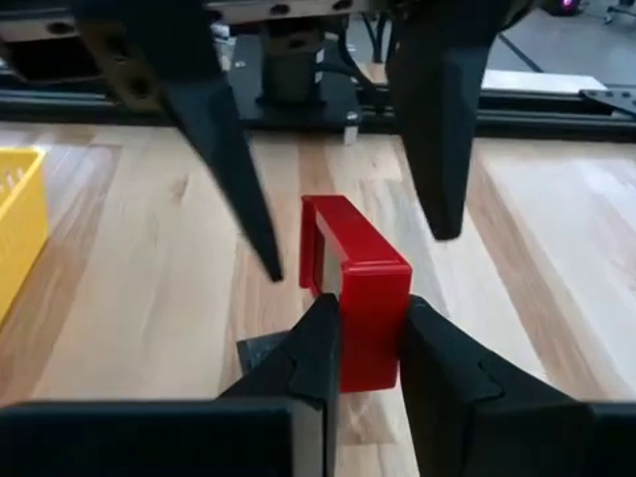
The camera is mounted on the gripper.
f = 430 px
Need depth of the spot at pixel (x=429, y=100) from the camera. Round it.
13 centimetres.
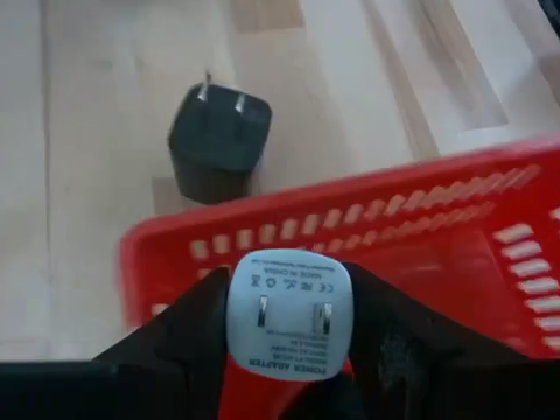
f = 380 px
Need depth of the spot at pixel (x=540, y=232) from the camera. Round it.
16 centimetres.
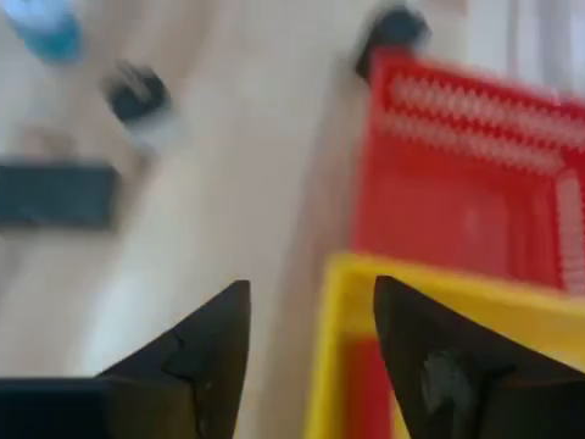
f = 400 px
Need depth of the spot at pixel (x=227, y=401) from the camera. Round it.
8 centimetres.
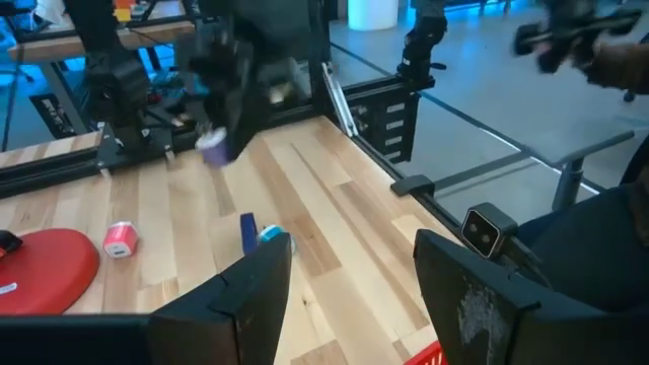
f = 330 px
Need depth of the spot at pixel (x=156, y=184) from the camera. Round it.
53 centimetres.
